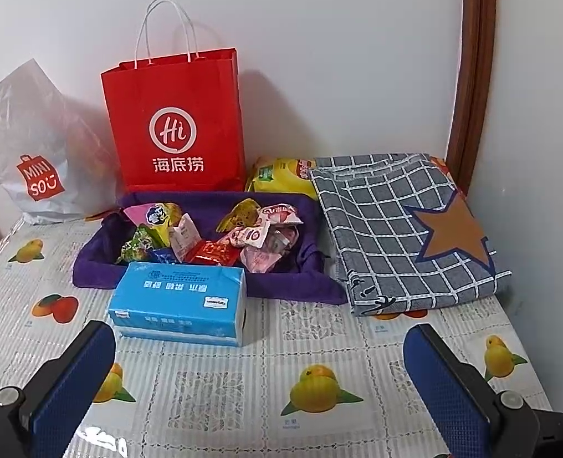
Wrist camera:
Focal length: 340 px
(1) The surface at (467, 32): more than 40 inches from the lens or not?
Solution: no
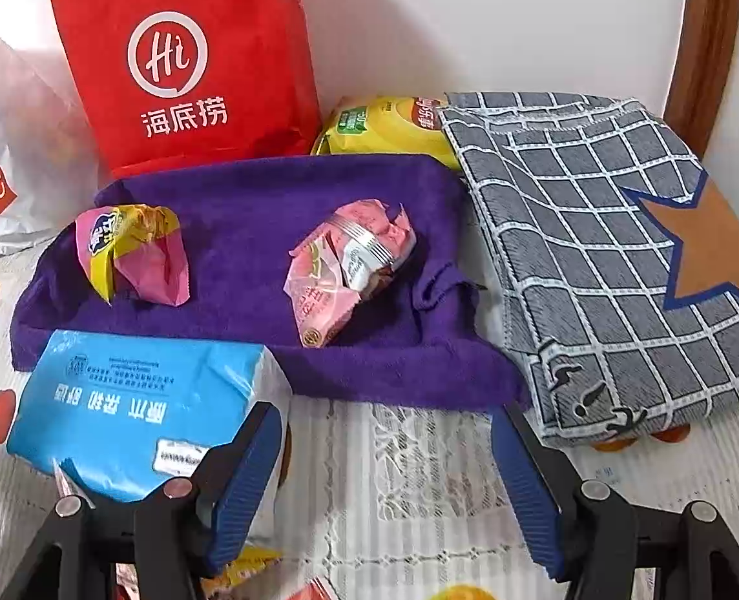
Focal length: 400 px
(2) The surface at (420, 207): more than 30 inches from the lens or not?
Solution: no
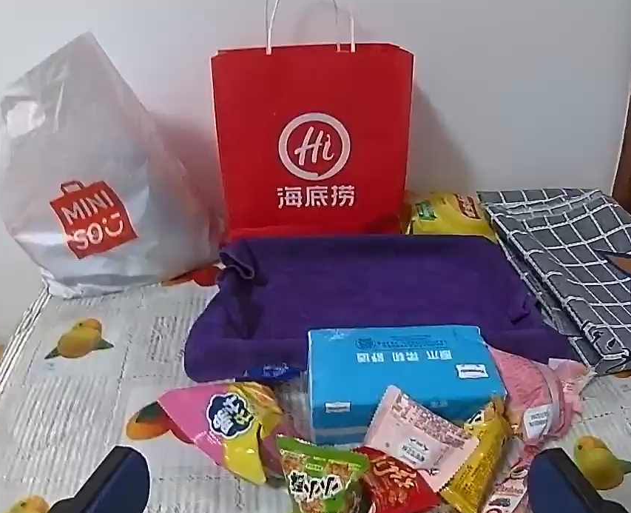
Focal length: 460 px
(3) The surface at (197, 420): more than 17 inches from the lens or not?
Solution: no
